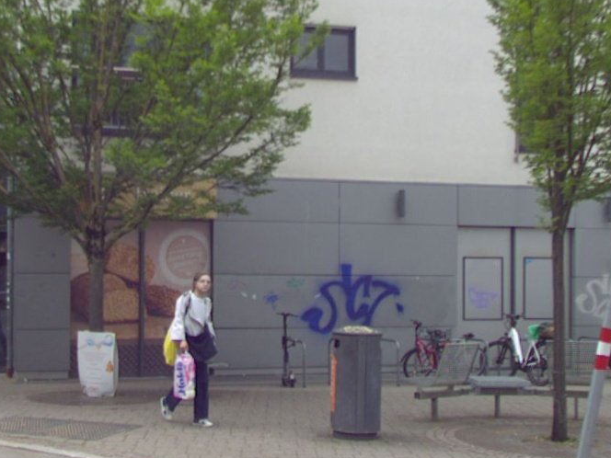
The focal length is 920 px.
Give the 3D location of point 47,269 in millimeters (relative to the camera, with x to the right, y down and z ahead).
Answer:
(-4557, 683, 15697)

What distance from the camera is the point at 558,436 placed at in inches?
356

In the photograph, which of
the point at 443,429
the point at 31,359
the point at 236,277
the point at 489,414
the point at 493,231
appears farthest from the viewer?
the point at 493,231

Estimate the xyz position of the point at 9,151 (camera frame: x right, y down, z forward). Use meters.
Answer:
(-3.91, -1.00, 11.75)

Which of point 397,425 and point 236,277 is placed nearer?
point 397,425

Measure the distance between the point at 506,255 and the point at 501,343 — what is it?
301 centimetres

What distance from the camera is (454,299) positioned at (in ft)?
60.3

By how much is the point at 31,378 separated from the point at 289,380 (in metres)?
4.70

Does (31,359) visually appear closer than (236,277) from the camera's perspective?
Yes

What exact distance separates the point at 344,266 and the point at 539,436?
8.30 m

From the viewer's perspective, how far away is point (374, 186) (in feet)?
58.8

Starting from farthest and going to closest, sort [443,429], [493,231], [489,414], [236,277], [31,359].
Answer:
[493,231] > [236,277] > [31,359] > [489,414] > [443,429]

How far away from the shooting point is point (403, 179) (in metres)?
18.2

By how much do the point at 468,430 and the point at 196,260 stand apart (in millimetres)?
8142

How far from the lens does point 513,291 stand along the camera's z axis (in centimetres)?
1899

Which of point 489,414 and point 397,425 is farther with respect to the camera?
point 489,414

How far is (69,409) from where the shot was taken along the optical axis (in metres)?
11.0

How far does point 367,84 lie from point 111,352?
329 inches

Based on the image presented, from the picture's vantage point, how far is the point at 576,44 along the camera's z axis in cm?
824

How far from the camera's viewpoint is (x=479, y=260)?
740 inches

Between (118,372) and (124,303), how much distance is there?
13.7ft

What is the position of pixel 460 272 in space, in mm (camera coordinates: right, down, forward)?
(2986, 856, 18633)

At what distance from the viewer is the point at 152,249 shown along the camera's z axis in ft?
54.1
